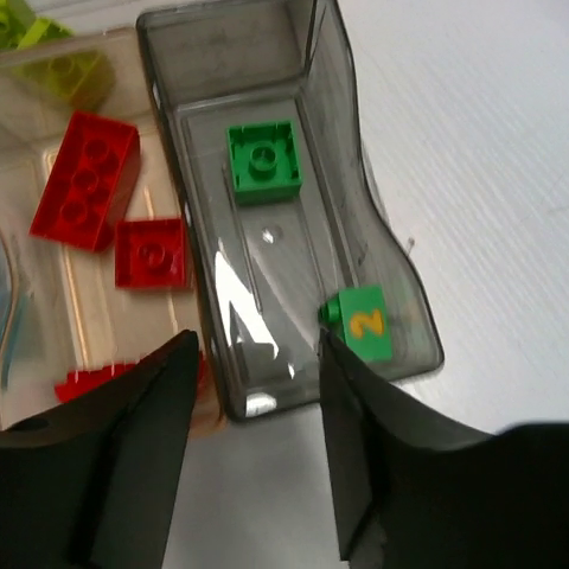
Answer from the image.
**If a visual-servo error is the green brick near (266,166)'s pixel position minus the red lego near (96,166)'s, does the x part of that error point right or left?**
Right.

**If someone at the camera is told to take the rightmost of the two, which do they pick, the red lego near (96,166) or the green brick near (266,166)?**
The green brick.

